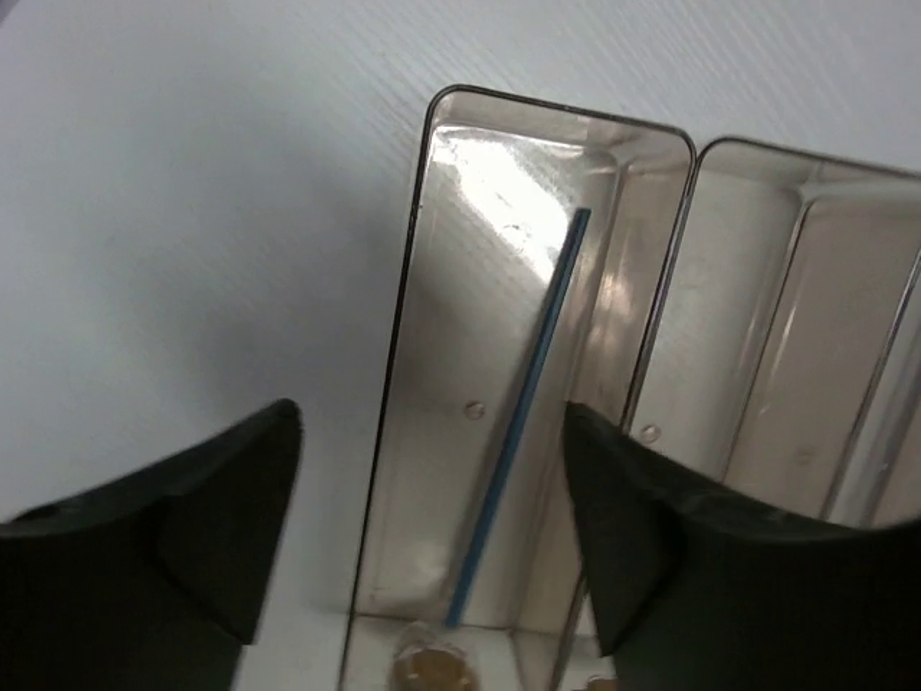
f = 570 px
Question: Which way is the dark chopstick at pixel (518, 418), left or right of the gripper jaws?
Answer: Confirmed: right.

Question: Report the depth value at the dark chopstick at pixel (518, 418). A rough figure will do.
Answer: Maybe 24 cm.

